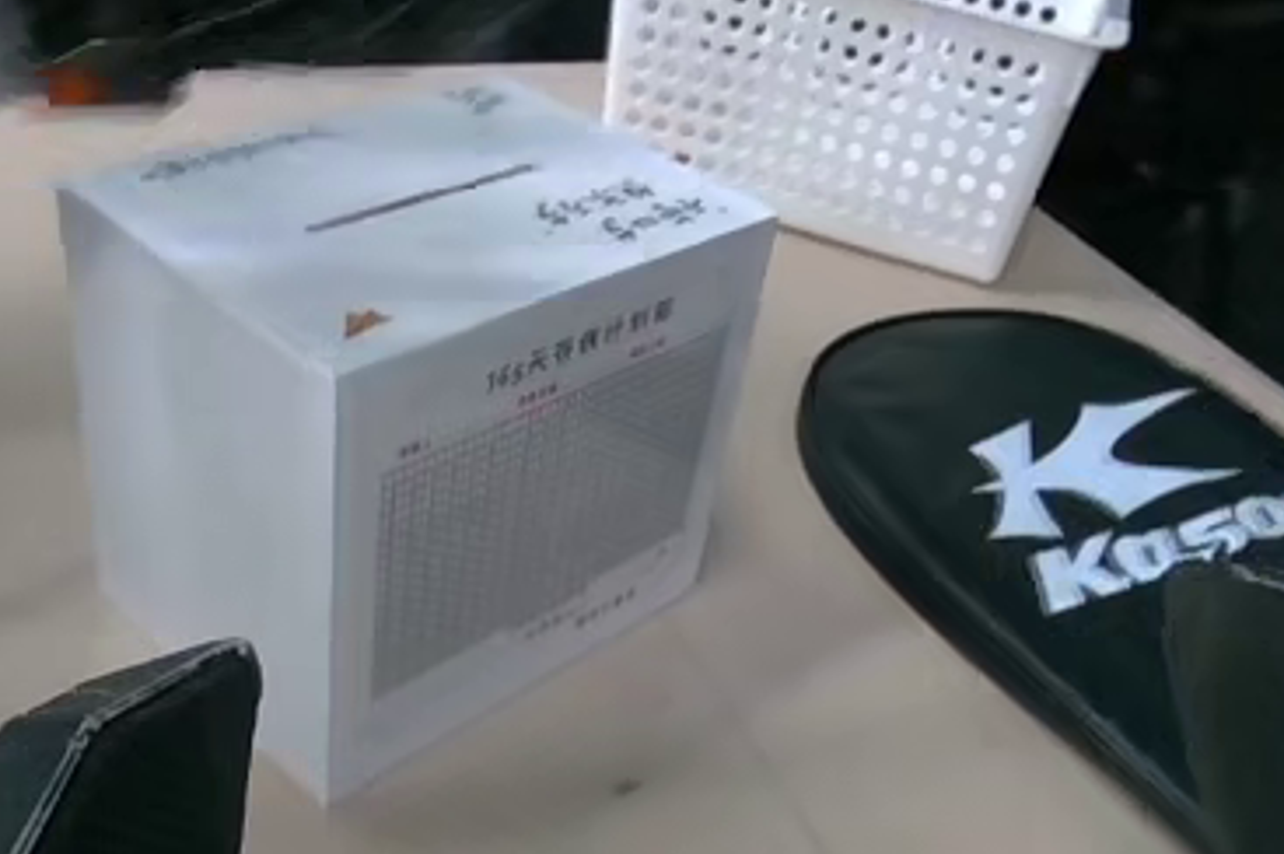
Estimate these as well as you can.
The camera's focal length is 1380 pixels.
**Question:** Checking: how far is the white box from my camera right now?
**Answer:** 32.1 cm.

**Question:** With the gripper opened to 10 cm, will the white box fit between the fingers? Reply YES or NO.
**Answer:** NO.

